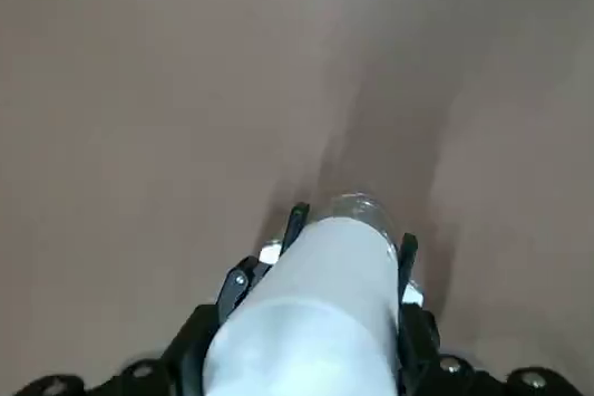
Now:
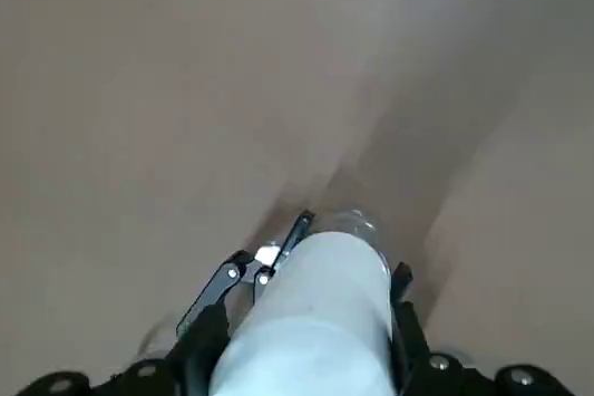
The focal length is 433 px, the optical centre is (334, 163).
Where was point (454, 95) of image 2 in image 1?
[422, 57]
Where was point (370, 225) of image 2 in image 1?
[370, 204]
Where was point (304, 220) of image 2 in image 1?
[297, 212]
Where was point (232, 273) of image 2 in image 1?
[240, 280]
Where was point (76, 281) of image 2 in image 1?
[98, 321]
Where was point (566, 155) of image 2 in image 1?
[548, 91]
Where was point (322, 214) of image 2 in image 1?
[318, 203]
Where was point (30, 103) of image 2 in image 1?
[16, 158]
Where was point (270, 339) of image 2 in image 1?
[257, 325]
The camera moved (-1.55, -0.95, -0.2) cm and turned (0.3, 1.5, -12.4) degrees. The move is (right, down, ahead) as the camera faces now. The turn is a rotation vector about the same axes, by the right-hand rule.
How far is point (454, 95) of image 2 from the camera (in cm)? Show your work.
Same point in image 1: (422, 57)
Lens distortion: small
Corrected for the turn = (422, 57) rotated by (-0.3, -1.5, 12.4) degrees = (431, 80)
Disparity in x = 431 - 454 = -23 px
Pixels from centre = 431 - 334 = 97 px
Depth = (focal length × move right - pixels from centre × move ahead) / disparity = (433 × (-1.55) - 97 × (-0.2)) / (-23) = (-671.15 - (-19.4)) / (-23) = -651.75 / (-23) = 28.3 cm
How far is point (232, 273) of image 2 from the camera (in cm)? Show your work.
Same point in image 1: (240, 280)
Lens distortion: small
Corrected for the turn = (240, 280) rotated by (-0.3, -1.5, 12.4) degrees = (205, 259)
Disparity in x = 205 - 232 = -27 px
Pixels from centre = 205 - 334 = -129 px
Depth = (focal length × move right - pixels from centre × move ahead) / disparity = (433 × (-1.55) - (-129) × (-0.2)) / (-27) = (-671.15 - 25.8) / (-27) = -696.95 / (-27) = 25.8 cm
